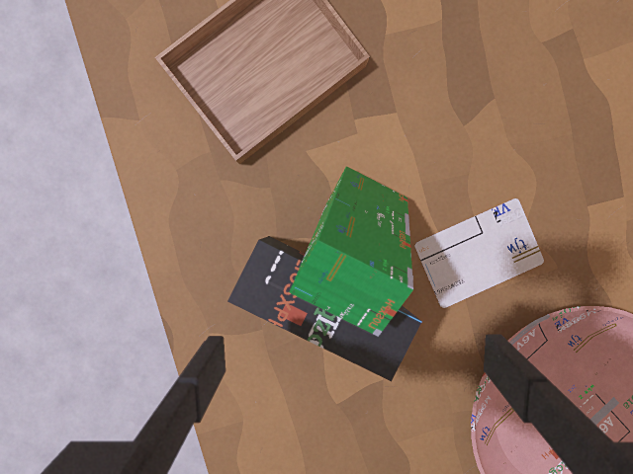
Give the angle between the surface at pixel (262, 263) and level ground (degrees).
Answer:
0
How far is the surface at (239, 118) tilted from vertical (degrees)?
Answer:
90
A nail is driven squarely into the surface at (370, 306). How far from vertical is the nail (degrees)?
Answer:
28
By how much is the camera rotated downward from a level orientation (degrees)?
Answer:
87
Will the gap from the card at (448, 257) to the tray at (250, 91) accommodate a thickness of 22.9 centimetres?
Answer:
nope
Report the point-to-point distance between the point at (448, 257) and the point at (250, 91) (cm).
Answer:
18.9
